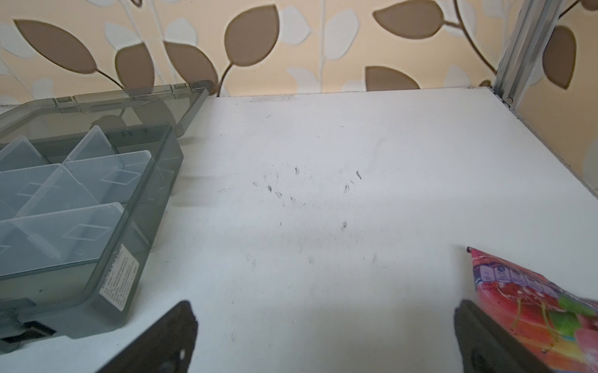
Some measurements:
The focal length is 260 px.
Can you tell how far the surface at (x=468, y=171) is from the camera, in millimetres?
around 269 mm
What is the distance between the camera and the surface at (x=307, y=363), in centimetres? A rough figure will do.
around 17 cm
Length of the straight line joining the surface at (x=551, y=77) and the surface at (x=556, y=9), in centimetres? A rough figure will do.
around 9 cm
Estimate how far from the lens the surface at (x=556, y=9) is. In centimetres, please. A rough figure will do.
around 32 cm
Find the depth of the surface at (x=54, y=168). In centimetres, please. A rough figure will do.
around 25 cm
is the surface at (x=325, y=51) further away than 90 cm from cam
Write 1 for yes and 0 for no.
0
